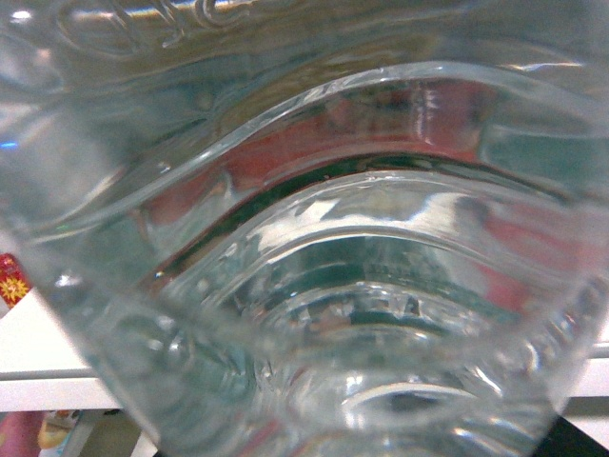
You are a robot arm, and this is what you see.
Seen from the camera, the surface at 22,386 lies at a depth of 31.8 centimeters.
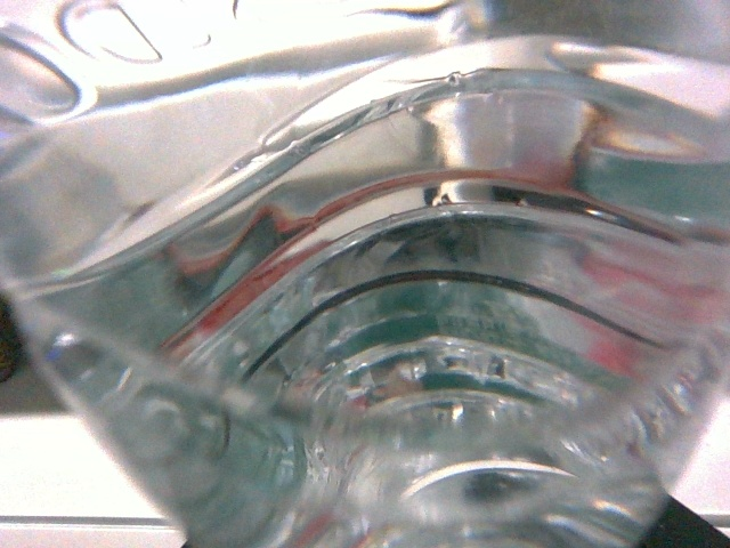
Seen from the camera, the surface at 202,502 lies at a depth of 15.2 centimeters.
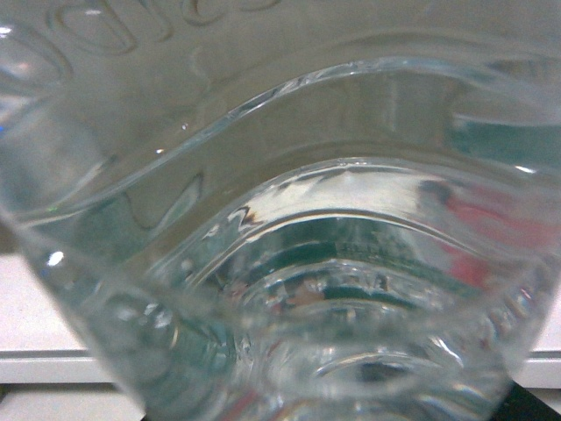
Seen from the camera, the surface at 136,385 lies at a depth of 21.2 centimeters.
